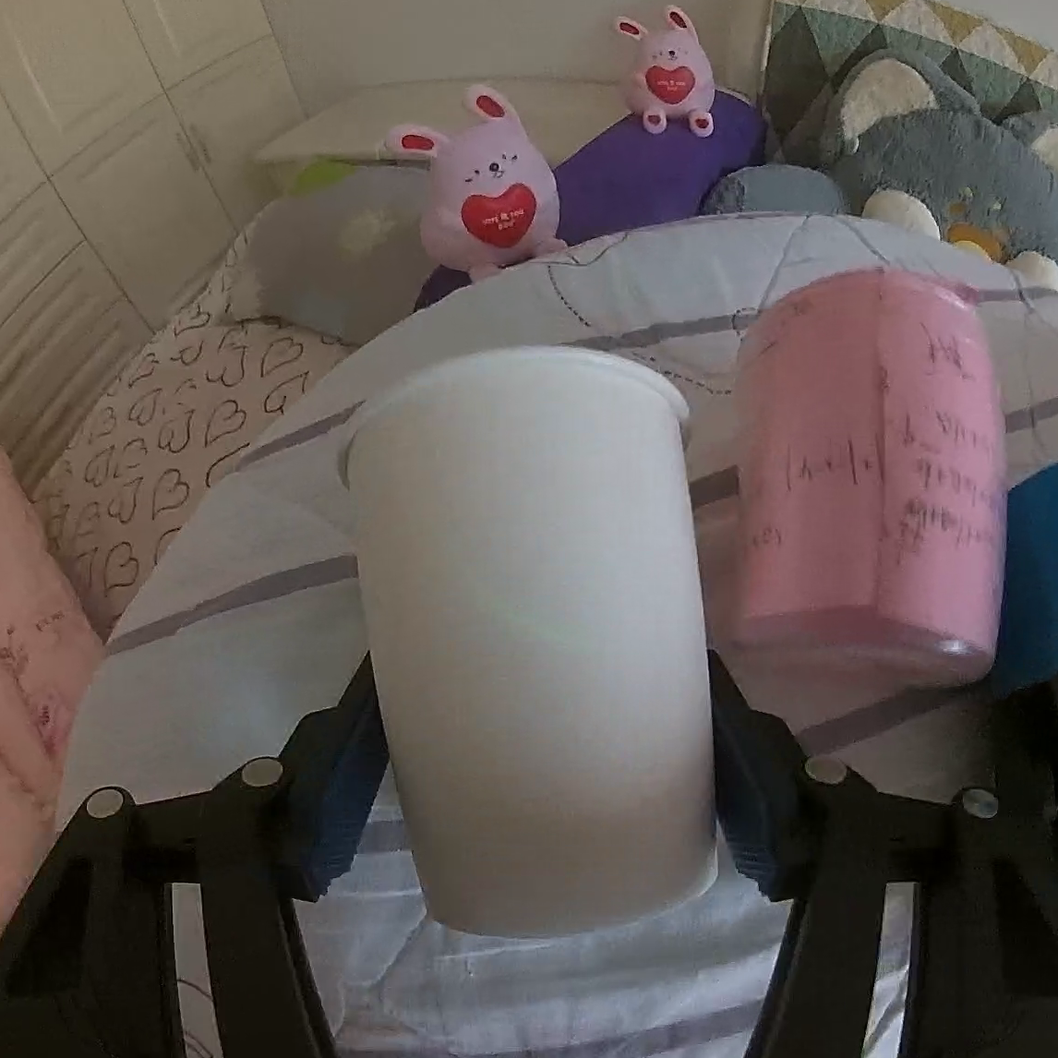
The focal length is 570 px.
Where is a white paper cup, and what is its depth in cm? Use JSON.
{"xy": [516, 484], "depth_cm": 8.3}
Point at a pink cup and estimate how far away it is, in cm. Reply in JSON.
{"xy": [865, 388], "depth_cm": 8.6}
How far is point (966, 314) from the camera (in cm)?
8.4
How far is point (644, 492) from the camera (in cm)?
8.9
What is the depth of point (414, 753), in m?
0.083
